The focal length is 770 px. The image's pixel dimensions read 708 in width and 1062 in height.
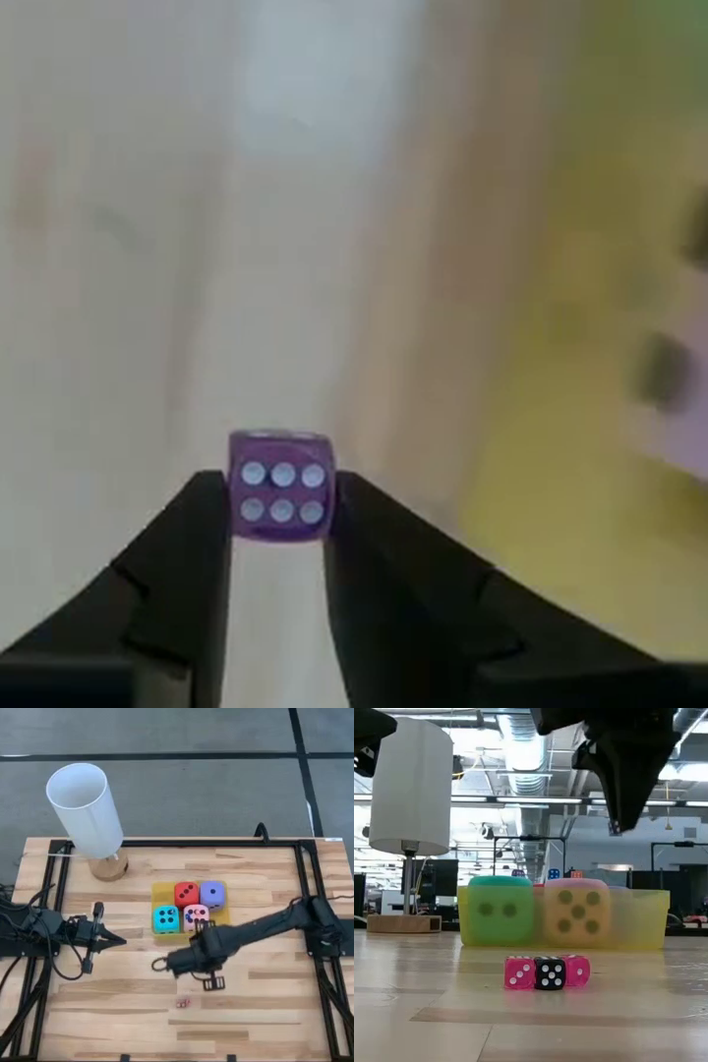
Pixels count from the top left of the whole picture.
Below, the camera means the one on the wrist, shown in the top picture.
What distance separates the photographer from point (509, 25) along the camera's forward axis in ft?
0.699

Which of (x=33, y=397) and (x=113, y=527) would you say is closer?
(x=33, y=397)

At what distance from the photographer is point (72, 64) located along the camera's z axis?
18.0 centimetres

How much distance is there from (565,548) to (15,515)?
18.3cm

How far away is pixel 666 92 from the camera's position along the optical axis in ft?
0.770

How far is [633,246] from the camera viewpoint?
197 millimetres

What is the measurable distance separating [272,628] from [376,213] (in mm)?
138

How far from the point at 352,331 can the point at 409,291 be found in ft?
0.065

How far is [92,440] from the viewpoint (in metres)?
0.211

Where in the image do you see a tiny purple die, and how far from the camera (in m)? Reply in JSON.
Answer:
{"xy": [280, 486], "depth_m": 0.099}

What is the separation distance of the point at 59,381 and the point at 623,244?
0.484 feet

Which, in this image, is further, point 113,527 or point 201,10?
point 113,527

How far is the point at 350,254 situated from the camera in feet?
0.719

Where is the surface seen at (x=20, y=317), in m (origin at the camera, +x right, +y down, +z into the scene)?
(-0.088, -0.010, 0.194)

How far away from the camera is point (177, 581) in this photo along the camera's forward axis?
2.74 inches

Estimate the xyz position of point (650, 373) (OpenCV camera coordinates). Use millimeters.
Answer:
(66, 5, 191)

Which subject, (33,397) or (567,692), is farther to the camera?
(33,397)

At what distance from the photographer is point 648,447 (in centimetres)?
19.4
